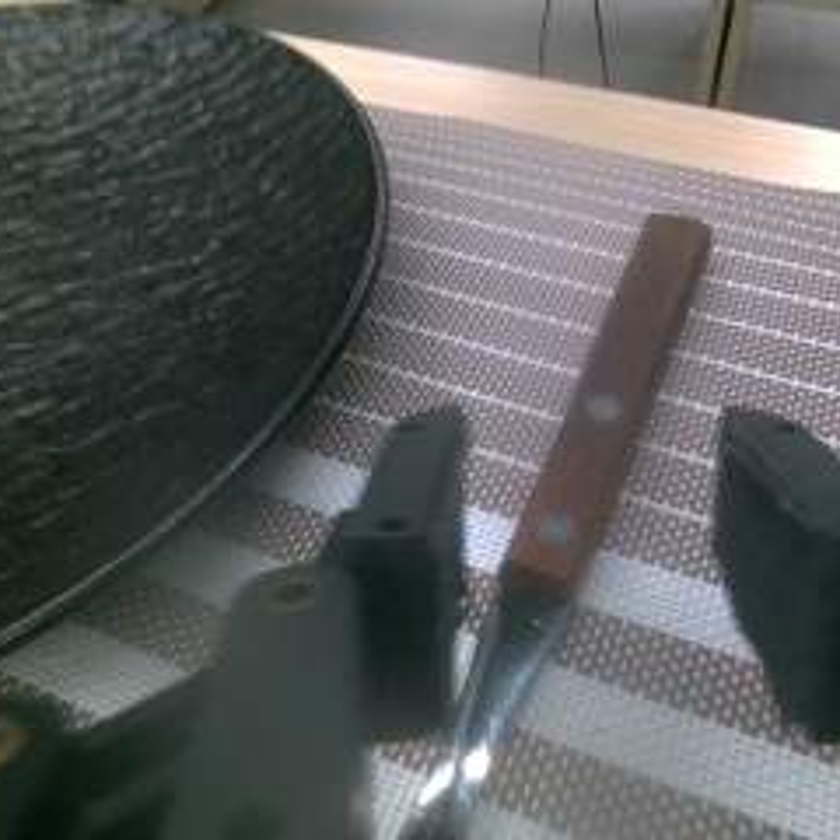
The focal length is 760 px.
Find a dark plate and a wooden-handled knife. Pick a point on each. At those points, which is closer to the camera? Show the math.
Dark plate: at (85, 176), depth ≈ 18.7 cm
Wooden-handled knife: at (568, 505), depth ≈ 13.1 cm
Depths: 13.1 < 18.7
Closer to the camera: wooden-handled knife
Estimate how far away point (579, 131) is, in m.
0.24
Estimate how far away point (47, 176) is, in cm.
18.8
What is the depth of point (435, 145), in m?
0.23
